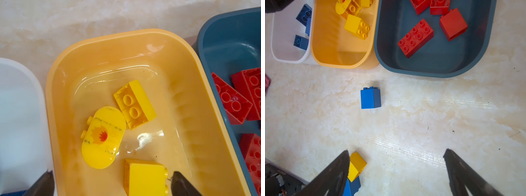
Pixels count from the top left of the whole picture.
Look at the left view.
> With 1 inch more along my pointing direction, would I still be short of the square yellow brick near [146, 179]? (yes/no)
Yes
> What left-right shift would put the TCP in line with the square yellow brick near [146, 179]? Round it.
4 centimetres right
